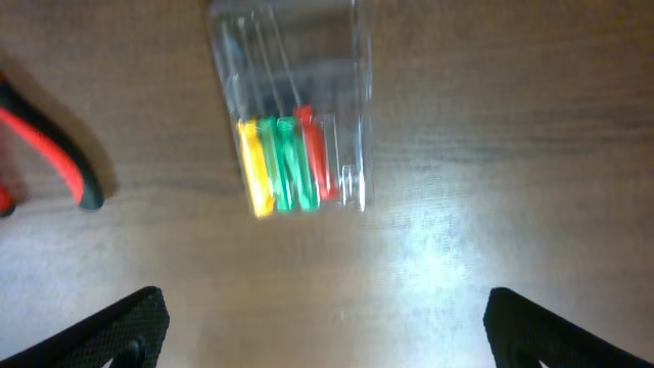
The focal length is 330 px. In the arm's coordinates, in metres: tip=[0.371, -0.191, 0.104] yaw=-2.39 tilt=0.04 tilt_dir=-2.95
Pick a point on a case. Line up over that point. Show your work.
Case: at (291, 122)
Going straight down, the gripper lands at: (318, 164)
Error right in the picture ≈ -0.014 m
Error up in the picture ≈ 0.024 m
Picture right, in the arm's axes = (cos(yaw), sin(yaw)) = (cos(-2.39), sin(-2.39)) = (-0.731, -0.683)
Picture up, in the arm's axes = (-sin(yaw), cos(yaw)) = (0.683, -0.731)
Move = error right × picture right + error up × picture up = -0.014 × (-0.731, -0.683) + 0.024 × (0.683, -0.731) = (0.027, -0.008) m
Target = tip + move = (0.371, -0.191) + (0.027, -0.008) = (0.398, -0.199) m
Length of the move = √(0.027² + (-0.008)²) = 0.028 m
Lined up before moving (within 0.02 m)? 0.028 ≥ 0.02, so no
